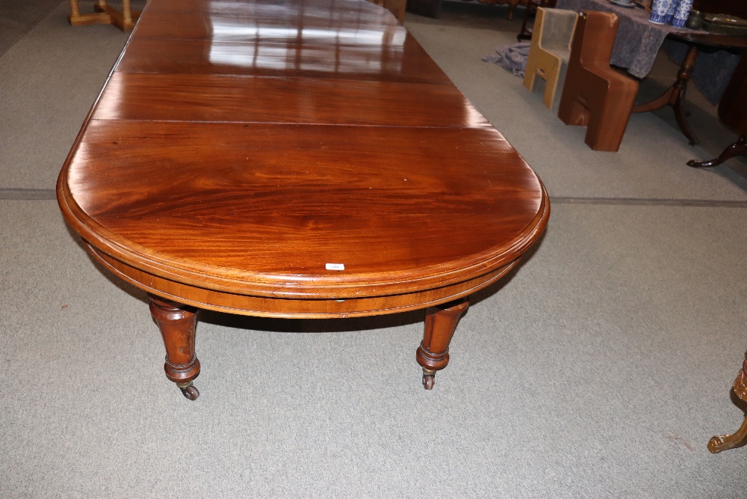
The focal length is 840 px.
estimated depth of the table apron: 6.7 feet.
the surface at column 293, row 403 distance to camera: 8.1 feet.
lens-to-surface at column 298, row 221 distance: 6.9 feet.
